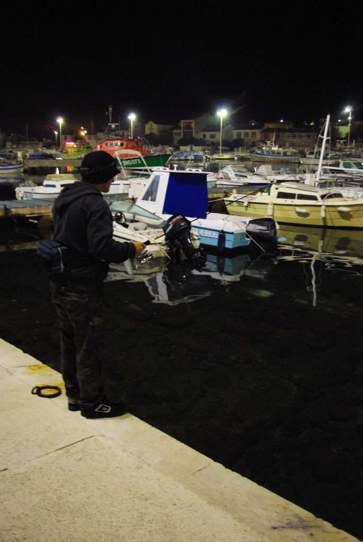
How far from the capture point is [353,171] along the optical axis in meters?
41.0

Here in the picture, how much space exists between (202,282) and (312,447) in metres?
7.88

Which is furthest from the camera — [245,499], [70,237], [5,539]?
[70,237]

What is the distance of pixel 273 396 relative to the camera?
6.24 m

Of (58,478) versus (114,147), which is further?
(114,147)

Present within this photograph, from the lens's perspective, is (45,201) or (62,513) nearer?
(62,513)

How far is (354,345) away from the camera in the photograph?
823 cm

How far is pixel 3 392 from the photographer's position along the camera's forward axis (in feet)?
13.9

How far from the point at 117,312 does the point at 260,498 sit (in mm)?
7105

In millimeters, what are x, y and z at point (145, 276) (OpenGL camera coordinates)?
(-1094, -169, -13188)

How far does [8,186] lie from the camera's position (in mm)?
46938

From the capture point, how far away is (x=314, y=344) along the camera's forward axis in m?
8.23

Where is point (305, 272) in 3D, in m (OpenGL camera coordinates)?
(4.01, -0.06, -14.05)

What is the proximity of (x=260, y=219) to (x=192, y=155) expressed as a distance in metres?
65.3

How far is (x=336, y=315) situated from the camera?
10.0 meters

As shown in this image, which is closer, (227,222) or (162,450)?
(162,450)

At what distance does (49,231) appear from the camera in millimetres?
21031

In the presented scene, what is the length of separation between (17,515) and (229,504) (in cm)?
135

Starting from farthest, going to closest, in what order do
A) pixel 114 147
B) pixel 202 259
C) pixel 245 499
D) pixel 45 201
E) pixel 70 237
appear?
pixel 114 147
pixel 45 201
pixel 202 259
pixel 70 237
pixel 245 499

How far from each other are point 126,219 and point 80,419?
12.2m

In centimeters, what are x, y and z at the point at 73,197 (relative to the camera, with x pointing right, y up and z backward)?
(-91, 62, -365)

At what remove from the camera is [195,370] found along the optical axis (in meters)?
6.98

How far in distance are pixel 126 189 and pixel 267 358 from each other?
22.3m
